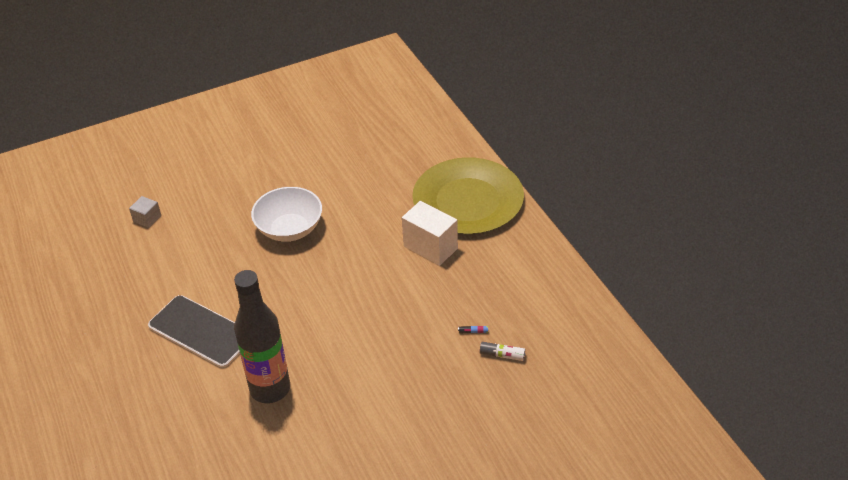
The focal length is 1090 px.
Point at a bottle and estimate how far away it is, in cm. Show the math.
Position in the image: (259, 342)
Opposite edges: (237, 341), (279, 331)
Apparent size = √((279 - 237)² + (341 - 331)²) = 43 px
Real size ≈ 5.9 cm
Depth = focal length · real size / apparent size = 1090 · 5.9 / 43 = 149.6 cm
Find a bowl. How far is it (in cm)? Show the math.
Position in the image: (287, 213)
Opposite edges: (251, 214), (320, 214)
Apparent size = 320 - 251 = 69 px
Real size ≈ 11.3 cm
Depth = focal length · real size / apparent size = 1090 · 11.3 / 69 = 178.5 cm
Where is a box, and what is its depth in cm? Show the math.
Position in the image: (430, 233)
Opposite edges: (402, 217), (457, 247)
Apparent size = √((457 - 402)² + (247 - 217)²) = 63 px
Real size ≈ 10.3 cm
Depth = focal length · real size / apparent size = 1090 · 10.3 / 63 = 178.2 cm
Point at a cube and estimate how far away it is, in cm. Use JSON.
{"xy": [145, 212], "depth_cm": 179.9}
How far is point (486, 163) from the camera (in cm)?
188.5
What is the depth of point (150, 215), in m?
1.812
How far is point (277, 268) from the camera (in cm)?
174.7
